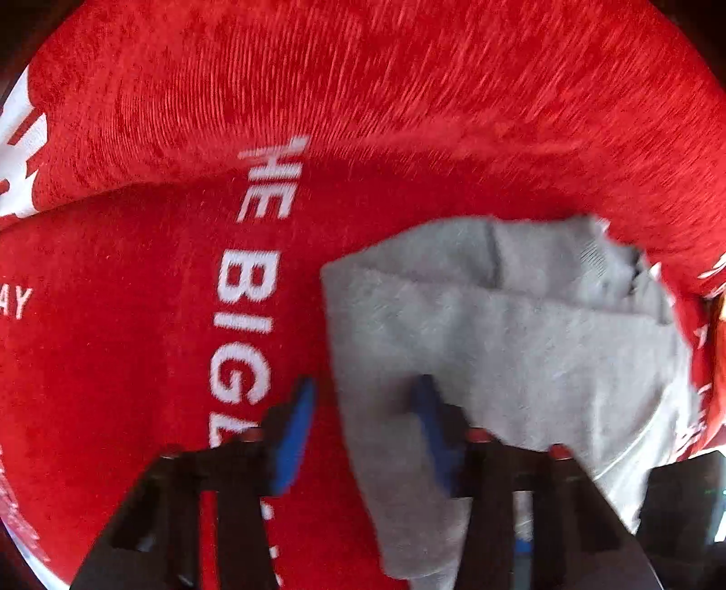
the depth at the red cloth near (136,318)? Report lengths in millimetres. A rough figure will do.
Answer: 125
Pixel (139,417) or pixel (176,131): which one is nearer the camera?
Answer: pixel (176,131)
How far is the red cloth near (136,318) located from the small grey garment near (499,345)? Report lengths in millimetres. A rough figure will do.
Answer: 204
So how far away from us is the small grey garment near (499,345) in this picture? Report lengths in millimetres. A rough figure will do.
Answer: 130
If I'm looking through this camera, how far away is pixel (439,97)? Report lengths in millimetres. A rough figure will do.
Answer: 76
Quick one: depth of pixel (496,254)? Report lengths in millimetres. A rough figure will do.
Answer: 139
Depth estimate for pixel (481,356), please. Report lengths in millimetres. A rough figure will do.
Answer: 127
